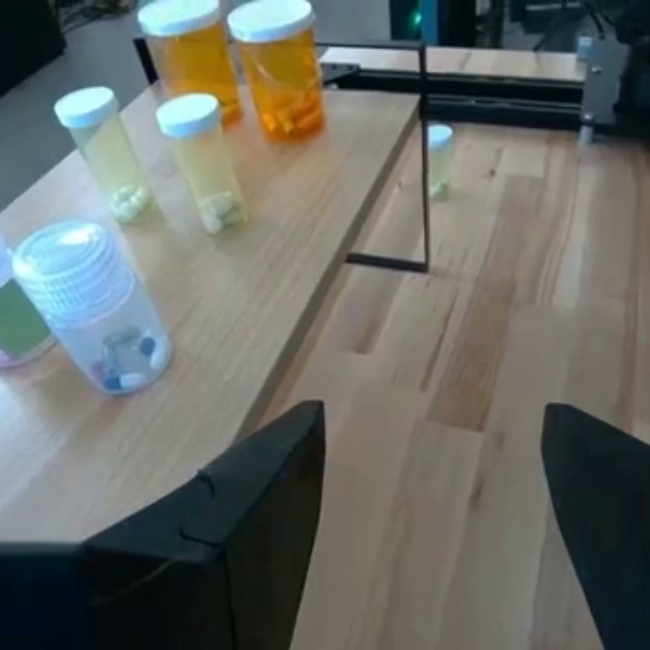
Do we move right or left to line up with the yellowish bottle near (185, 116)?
Left.
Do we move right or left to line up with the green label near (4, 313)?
Left.
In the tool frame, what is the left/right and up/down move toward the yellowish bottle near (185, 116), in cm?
9.9cm to the left and 5.6cm up.
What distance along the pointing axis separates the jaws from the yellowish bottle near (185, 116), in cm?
16.7cm.
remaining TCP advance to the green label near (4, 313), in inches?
4.4in.
